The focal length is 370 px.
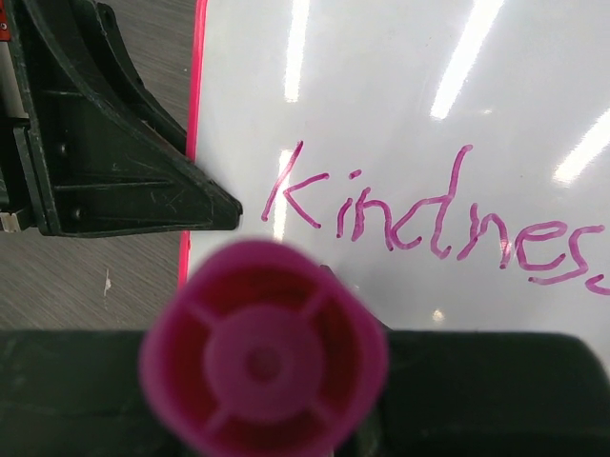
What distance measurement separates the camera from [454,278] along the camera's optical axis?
15.4cm

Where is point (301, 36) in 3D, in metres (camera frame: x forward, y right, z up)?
(0.157, -0.002, 0.081)

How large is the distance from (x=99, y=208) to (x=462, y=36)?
170 millimetres

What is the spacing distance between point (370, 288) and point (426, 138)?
69 mm

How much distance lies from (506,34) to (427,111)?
0.036 metres

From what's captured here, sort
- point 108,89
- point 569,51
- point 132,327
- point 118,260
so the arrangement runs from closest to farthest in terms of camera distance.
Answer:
point 569,51 < point 108,89 < point 132,327 < point 118,260

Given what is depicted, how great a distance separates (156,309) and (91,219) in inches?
6.01

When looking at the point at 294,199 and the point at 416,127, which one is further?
the point at 294,199

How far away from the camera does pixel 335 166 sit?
0.164m

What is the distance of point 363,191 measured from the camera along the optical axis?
161 mm

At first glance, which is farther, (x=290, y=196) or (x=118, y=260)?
(x=118, y=260)

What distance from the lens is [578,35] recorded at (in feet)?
0.404

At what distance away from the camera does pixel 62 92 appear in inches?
5.84

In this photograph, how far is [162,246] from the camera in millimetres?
324

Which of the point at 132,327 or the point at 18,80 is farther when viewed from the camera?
the point at 132,327

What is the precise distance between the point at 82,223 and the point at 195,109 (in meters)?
0.075

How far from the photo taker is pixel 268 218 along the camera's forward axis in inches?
7.11

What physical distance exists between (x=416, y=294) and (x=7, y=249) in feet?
1.288

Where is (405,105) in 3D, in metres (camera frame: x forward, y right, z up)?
(0.148, 0.039, 0.049)

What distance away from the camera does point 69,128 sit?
0.158 meters

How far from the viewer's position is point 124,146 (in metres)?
0.164

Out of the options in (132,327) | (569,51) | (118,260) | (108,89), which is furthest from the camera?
(118,260)

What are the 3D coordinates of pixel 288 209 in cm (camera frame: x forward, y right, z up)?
(17.6, -0.9, 0.8)
